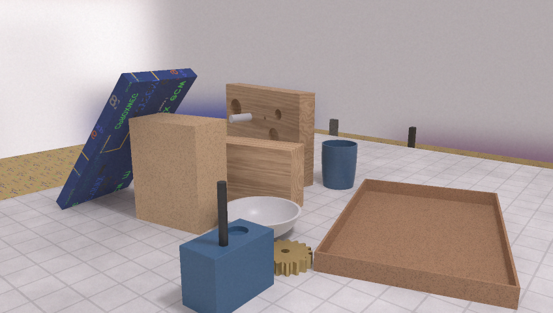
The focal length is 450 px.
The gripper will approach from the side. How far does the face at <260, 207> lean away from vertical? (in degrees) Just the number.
35
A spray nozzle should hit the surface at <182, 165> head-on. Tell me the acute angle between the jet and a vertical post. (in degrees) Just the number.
90
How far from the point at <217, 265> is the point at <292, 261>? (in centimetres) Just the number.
9.6
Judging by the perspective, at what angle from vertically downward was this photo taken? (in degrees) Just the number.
76
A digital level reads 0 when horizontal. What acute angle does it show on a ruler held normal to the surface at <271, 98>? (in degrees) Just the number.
0
